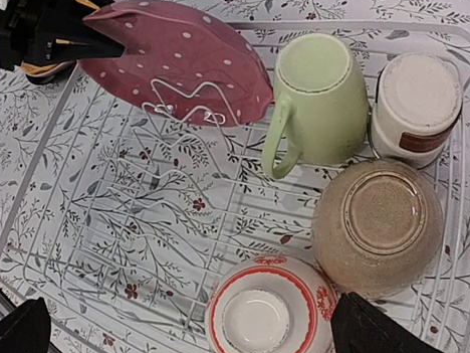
If the gripper stays where it is, which is closer to its fingertips, the pale green cup or the white dish rack at x=139, y=206?
A. the pale green cup B. the white dish rack
A.
which is further from the gripper's fingertips, the tan bowl at x=378, y=224 or the white-and-red bowl at x=270, y=308? select one.
A. the white-and-red bowl B. the tan bowl
B.
